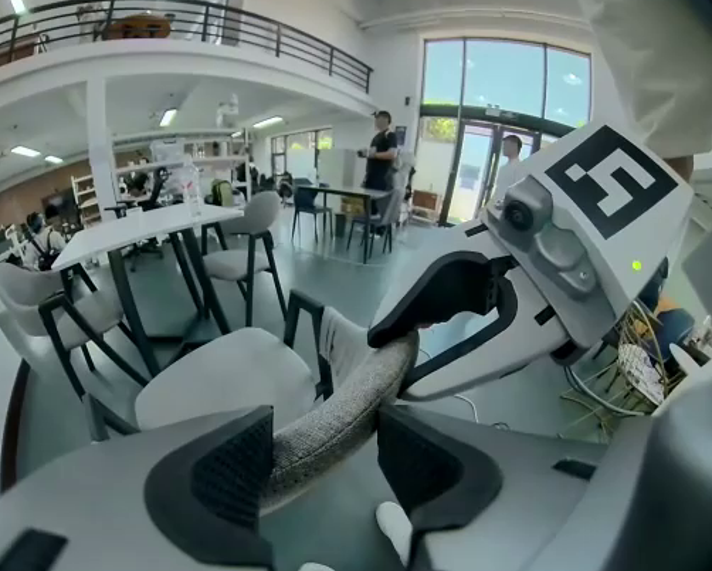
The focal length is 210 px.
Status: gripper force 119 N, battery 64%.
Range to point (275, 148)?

5.23 m

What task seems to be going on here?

Gripping and moving a chair

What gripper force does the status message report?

The reported gripper force is 119 N.

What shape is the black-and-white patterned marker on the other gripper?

Square

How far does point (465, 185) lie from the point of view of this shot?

4.30 m

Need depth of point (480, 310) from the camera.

0.17 m

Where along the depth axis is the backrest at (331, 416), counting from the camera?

0.09 m

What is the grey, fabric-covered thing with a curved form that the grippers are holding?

It is the backrest of a chair.

